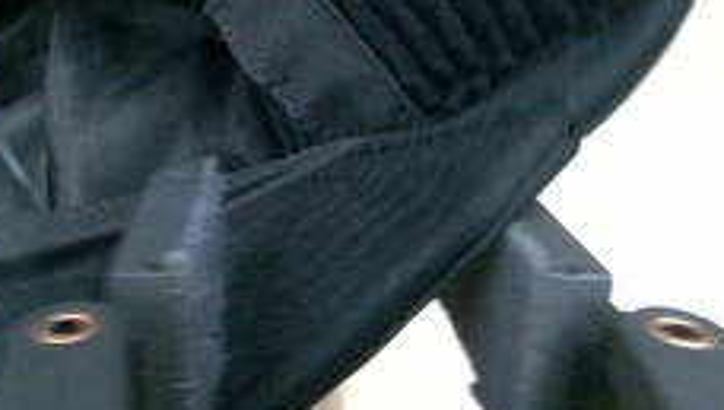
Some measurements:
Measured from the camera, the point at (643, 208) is 22.1cm away.
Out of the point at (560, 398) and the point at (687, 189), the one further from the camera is the point at (687, 189).
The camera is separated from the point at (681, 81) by 23.5cm.
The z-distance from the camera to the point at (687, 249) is 21.5cm.
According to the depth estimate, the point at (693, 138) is 22.7cm from the camera.
